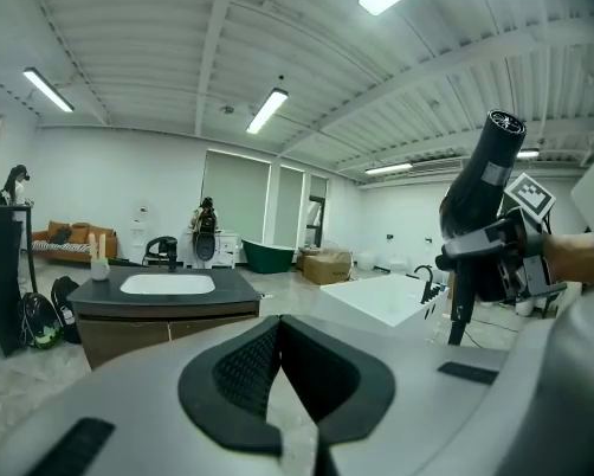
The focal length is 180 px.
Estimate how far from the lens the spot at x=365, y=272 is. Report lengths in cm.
Approx. 459.3 cm.
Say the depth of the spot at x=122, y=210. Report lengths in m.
Approx. 2.425 m.
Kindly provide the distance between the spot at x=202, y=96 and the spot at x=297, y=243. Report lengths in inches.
Approx. 149.4 in.
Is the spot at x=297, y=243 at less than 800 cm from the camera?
Yes.
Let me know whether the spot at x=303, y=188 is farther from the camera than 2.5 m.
Yes.
